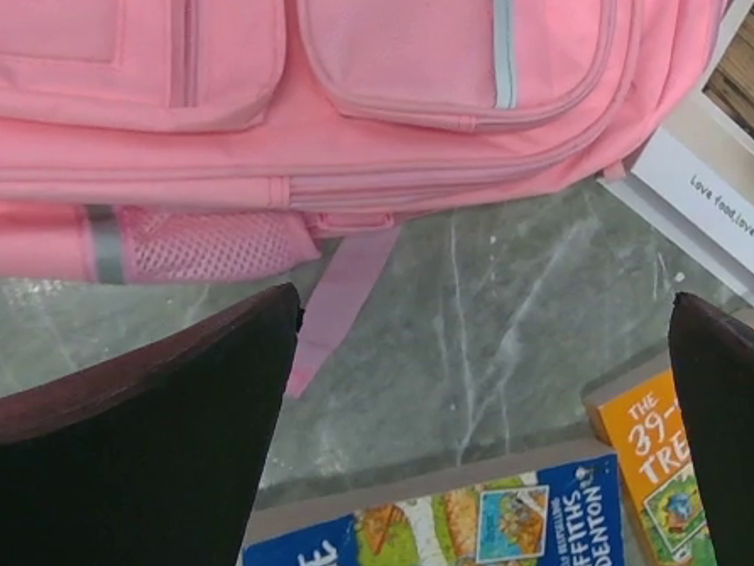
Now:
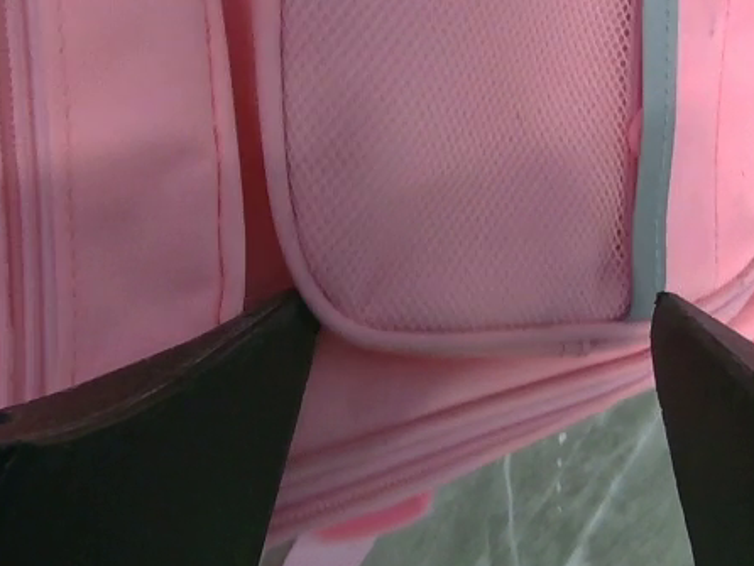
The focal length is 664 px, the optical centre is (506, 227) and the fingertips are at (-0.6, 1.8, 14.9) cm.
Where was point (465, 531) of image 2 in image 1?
[425, 293]
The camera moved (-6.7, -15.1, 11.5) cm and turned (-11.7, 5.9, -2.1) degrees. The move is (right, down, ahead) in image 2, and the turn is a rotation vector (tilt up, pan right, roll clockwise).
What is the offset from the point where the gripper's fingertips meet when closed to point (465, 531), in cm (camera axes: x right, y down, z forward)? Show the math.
Same point in image 1: (425, 293)
Lens distortion: small
Without the rotation = (425, 293) rotated by (11.7, -5.9, 2.1) degrees = (354, 152)
Shift in y = 152 - 531 = -379 px
Pixels from centre = 152 - 227 = -75 px
Depth = (focal length · move down - pixels from centre · move ahead) / shift = (664 · (-15.1) - (-75) · 11.5) / (-379) = (-10026.4 - (-862.5)) / (-379) = -9163.9 / (-379) = 24.2 cm
Right of the camera = (x - centre x) · depth / focal length = (465 - 506) · 24.2 / 664 = -1.5 cm
Down from the camera = (y - centre y) · depth / focal length = (531 - 227) · 24.2 / 664 = 11.1 cm
From the fingertips = (right, down, depth) - fingertips = (-1.5, 11.1, 24.2) - (-0.6, 1.8, 14.9) = (-0.9, 9.3, 9.3) cm
Would the fingertips close on that exact spot? no
